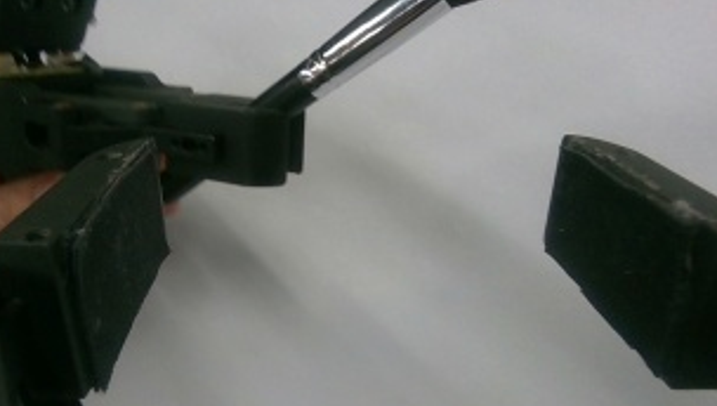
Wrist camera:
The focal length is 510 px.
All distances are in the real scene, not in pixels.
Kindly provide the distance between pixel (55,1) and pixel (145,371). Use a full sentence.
Taking depth into account, pixel (55,1) and pixel (145,371) are 16.4cm apart.
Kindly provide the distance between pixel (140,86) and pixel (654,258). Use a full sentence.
Taking depth into account, pixel (140,86) and pixel (654,258) are 18.4cm apart.
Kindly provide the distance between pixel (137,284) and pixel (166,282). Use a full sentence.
Taking depth into account, pixel (137,284) and pixel (166,282) are 18.7cm apart.
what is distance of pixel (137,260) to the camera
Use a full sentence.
The distance between the camera and pixel (137,260) comes out to 8.5cm.
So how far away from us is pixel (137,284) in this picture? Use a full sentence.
The estimated depth of pixel (137,284) from the camera is 8.5cm.
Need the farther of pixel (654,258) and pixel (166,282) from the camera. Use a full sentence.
For pixel (654,258) versus pixel (166,282), the deeper object is pixel (166,282).
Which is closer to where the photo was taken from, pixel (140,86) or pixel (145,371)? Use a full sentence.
Of the two, pixel (140,86) and pixel (145,371), the one nearest the camera is pixel (140,86).
